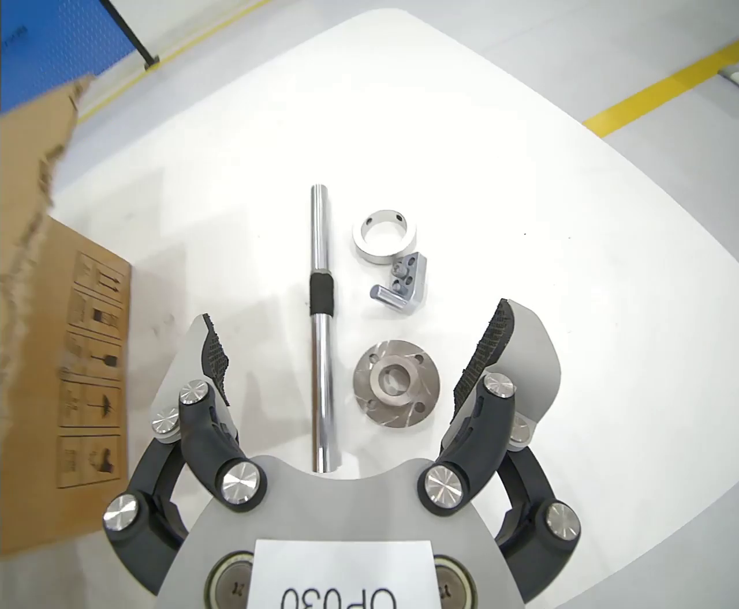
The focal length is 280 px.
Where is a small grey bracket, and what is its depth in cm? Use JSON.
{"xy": [404, 294], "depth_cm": 19.2}
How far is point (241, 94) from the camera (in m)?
0.357
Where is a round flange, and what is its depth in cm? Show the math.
Position in the image: (396, 377)
Edges: (396, 340), (396, 427)
Size in pixels = 427 − 340 = 87 px
True size ≈ 5.5 cm
Distance = focal length × true size ÷ size in pixels = 280 × 5.5 ÷ 87 = 17.7 cm
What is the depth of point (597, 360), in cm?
16.3
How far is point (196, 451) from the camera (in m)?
0.066
